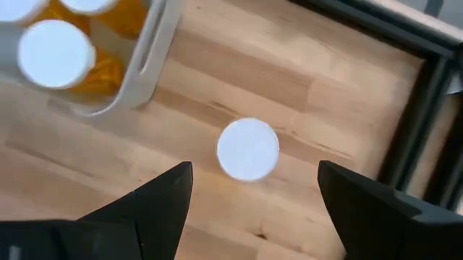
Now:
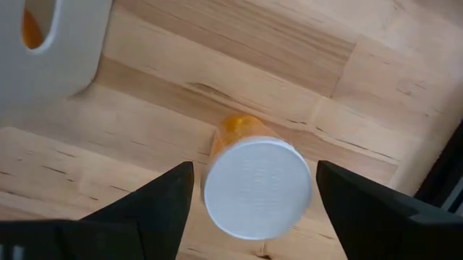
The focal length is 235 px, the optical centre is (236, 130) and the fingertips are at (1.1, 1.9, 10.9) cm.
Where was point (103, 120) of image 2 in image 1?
[154, 125]
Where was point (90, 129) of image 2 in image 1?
[144, 131]
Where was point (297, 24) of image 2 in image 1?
[274, 66]
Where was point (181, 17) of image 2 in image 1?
[206, 63]
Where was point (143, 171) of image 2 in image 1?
[175, 161]
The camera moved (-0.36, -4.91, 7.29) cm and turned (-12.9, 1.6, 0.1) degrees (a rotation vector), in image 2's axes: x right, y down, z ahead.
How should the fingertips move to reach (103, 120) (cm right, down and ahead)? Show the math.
Match in image 1: (154, 125)
Lens distortion: small
Without the rotation = (154, 125) rotated by (12.9, -1.6, -0.1) degrees = (144, 71)
Shift in y = 71 - 120 = -49 px
Pixels from centre = 71 - 130 = -59 px
Depth = (focal length × move down - pixels from centre × move ahead) / shift = (235 × (-4.91) - (-59) × 7.29) / (-49) = (-1153.85 - (-430.11)) / (-49) = -723.74 / (-49) = 14.8 cm
Right of the camera = (x - centre x) × depth / focal length = (103 - 236) × 14.8 / 235 = -8.4 cm
Down from the camera = (y - centre y) × depth / focal length = (120 - 130) × 14.8 / 235 = -0.6 cm
Offset = (right, down, depth) - fingertips = (-8.4, -0.6, 14.8) - (1.1, 1.9, 10.9) = (-9.5, -2.5, 3.9) cm
Between the fingers? no
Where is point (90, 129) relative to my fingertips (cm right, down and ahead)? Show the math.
Match in image 1: (144, 131)
Lens distortion: small
Without the rotation = (144, 131) rotated by (12.9, -1.6, -0.1) degrees = (134, 77)
Shift in y = 77 - 129 = -52 px
Pixels from centre = 77 - 130 = -53 px
Depth = (focal length × move down - pixels from centre × move ahead) / shift = (235 × (-4.91) - (-53) × 7.29) / (-52) = (-1153.85 - (-386.37)) / (-52) = -767.48 / (-52) = 14.8 cm
Right of the camera = (x - centre x) × depth / focal length = (90 - 236) × 14.8 / 235 = -9.2 cm
Down from the camera = (y - centre y) × depth / focal length = (129 - 130) × 14.8 / 235 = -0.1 cm
Offset = (right, down, depth) - fingertips = (-9.2, -0.1, 14.8) - (1.1, 1.9, 10.9) = (-10.3, -2.0, 3.9) cm
Between the fingers? no
